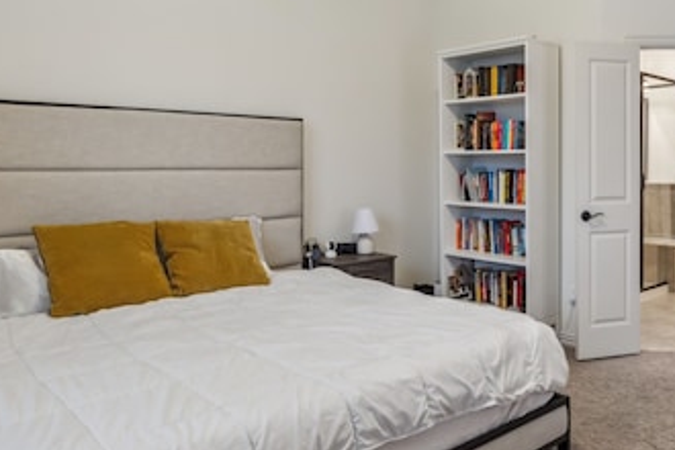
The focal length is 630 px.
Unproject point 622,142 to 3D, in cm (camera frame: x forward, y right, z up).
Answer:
(400, 192, 55)

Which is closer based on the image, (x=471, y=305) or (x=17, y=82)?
(x=471, y=305)

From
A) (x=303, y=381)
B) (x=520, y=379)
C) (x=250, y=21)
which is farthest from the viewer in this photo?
(x=250, y=21)

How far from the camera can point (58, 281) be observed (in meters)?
3.16

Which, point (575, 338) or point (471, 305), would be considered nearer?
point (471, 305)

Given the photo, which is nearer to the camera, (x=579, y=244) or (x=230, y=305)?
(x=230, y=305)

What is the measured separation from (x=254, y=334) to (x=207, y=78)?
2.12 m

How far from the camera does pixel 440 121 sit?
4.70 metres

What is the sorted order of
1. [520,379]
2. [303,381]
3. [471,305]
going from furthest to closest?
[471,305], [520,379], [303,381]

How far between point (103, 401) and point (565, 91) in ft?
10.8

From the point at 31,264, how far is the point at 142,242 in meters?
0.48

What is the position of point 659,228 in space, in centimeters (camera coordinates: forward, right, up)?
(663, 360, -5)

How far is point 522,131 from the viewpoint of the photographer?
14.2 ft

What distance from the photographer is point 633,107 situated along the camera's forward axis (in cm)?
400

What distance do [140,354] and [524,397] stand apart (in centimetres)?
142

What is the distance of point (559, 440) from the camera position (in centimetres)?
262

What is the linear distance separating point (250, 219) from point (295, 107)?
0.95 m

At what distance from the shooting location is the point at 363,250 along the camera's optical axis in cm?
462

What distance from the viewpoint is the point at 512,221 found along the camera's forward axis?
4508mm

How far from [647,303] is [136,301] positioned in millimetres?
4390

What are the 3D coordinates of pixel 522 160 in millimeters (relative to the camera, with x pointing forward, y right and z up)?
(4610, 1402, 486)

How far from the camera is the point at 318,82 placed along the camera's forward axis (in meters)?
4.63

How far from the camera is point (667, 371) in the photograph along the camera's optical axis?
3.74 meters
